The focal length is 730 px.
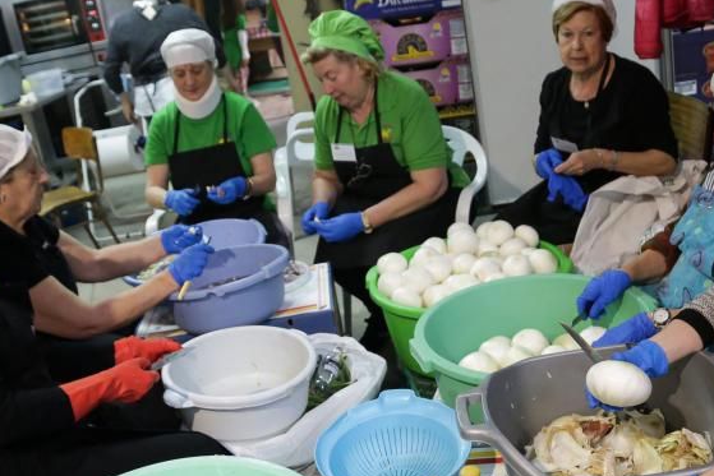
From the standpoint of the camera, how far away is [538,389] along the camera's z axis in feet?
4.76

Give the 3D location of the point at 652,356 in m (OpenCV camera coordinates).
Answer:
(0.56, 0.23, 1.37)

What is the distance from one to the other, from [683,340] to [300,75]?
501 cm

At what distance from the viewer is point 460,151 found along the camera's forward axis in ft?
11.1

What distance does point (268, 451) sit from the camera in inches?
64.7

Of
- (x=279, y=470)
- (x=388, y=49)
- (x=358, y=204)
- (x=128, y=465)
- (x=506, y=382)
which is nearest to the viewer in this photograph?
(x=279, y=470)

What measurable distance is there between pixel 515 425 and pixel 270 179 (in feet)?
6.69

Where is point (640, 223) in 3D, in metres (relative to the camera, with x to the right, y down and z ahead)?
(0.96, -0.05, 2.45)

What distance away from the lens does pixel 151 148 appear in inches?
130

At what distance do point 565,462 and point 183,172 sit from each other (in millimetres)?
2409

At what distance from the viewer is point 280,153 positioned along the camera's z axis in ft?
11.7

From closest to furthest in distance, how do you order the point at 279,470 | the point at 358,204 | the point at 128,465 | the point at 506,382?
the point at 279,470
the point at 506,382
the point at 128,465
the point at 358,204

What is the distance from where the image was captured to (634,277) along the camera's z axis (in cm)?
205

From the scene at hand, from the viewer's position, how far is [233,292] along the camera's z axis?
6.60 feet

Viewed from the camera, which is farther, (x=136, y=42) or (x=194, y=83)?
(x=136, y=42)

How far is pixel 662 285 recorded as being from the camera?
6.91 ft

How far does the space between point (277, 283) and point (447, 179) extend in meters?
1.13

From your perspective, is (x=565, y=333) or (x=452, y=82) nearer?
(x=565, y=333)

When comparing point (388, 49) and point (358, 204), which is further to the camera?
point (388, 49)

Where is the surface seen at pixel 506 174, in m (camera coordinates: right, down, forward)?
(0.94, -0.40, 4.58)

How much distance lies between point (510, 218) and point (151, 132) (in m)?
1.63

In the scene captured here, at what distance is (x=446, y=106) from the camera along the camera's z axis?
4.99 meters

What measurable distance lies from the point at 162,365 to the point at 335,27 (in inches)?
59.4
